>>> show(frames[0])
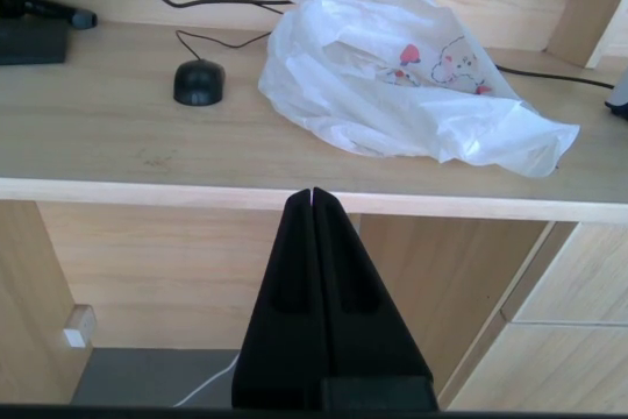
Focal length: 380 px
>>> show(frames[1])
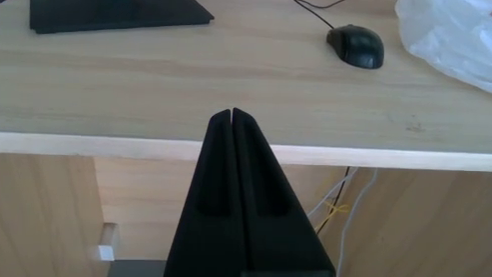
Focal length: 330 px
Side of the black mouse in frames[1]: right.
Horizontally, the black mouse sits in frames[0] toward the left.
